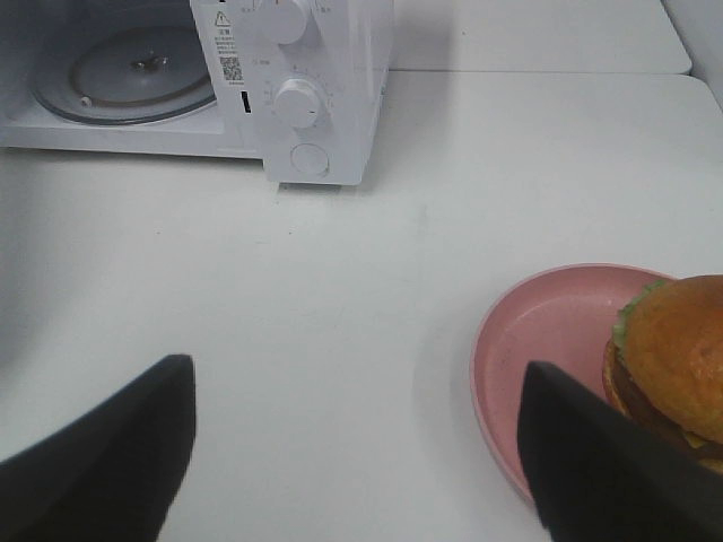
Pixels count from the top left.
Query: The round pink plate @ (542, 351) or pixel (673, 251): which one is nearer the camera?
Result: the round pink plate @ (542, 351)
Query: distance camera pixel (200, 210)
Result: 0.537 meters
Query: Pixel (71, 192): less than 1.3 meters from camera? Write 1 for yes and 0 for no.
Result: 1
Query: Is the burger @ (677, 351) less than 0.53 meters from the camera? Write 1 for yes and 0 for no.
Result: 1
Query: which one closer to camera, pixel (528, 52) or pixel (203, 44)?
Result: pixel (203, 44)
Query: Say which is nearer to the lens: pixel (320, 73) or pixel (331, 504).
Result: pixel (331, 504)
